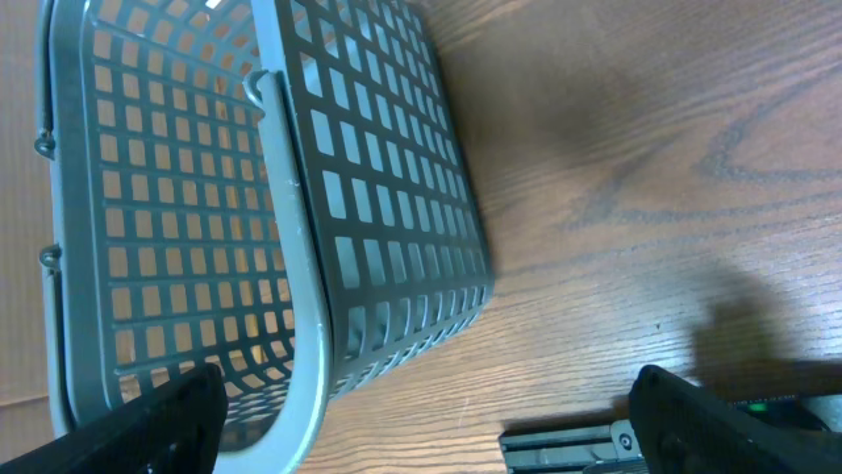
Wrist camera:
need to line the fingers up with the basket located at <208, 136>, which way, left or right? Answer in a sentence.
Relative to the end effector, the basket located at <208, 136> falls on the left.
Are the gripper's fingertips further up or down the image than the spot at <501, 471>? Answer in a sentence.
In the image, the gripper's fingertips appear further up.
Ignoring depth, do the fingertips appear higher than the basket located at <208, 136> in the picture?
No.
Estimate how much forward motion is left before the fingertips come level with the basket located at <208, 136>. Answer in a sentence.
Along the tool axis, the basket located at <208, 136> sits beyond the tool tip by 33.2 cm.
